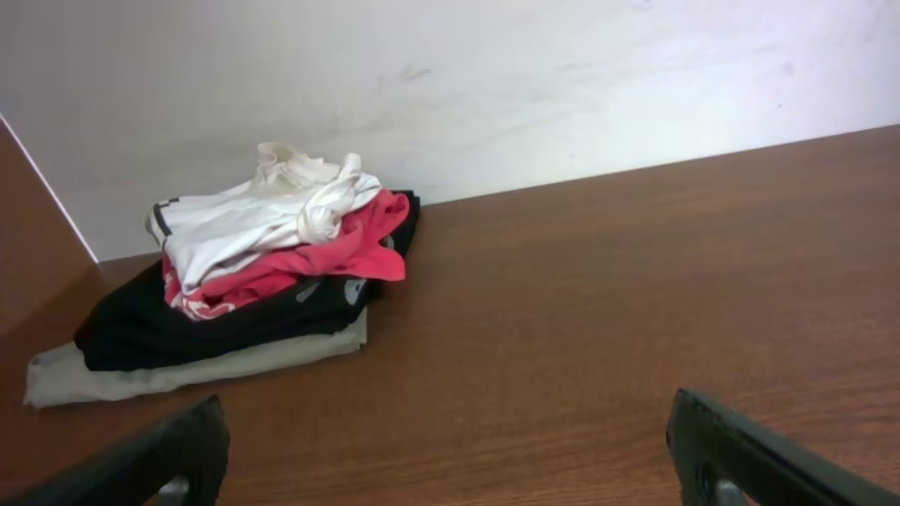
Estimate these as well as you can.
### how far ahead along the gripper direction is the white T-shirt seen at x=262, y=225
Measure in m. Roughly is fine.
0.28

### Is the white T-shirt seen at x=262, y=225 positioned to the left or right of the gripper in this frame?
left

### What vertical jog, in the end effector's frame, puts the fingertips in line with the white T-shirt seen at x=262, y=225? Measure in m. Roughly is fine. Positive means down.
0.07

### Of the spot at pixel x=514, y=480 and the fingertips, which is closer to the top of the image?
the fingertips

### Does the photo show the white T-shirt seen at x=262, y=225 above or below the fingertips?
above

